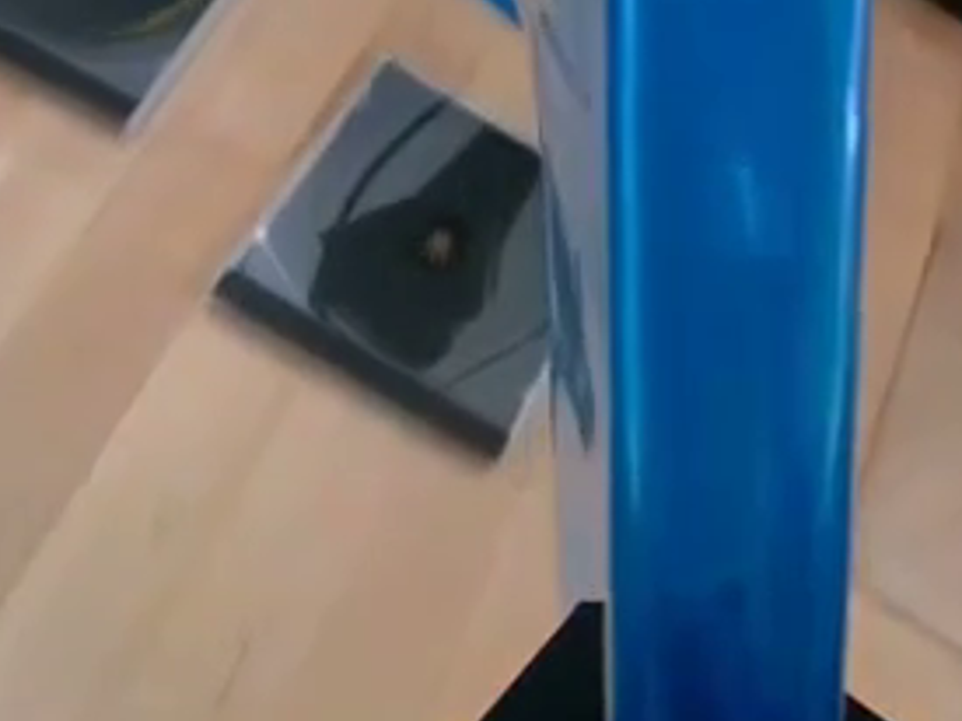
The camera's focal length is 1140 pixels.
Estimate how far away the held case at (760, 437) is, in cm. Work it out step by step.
Physical size ≈ 1.3 cm
Edge pixels: (610, 437), (851, 437)
Size in the image = 851 − 610 = 241 px
Depth = focal length × physical size / size in the image = 1140 × 1.3 / 241 = 6.1 cm
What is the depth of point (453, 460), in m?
0.432
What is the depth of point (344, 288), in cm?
43.8
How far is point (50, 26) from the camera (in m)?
0.439
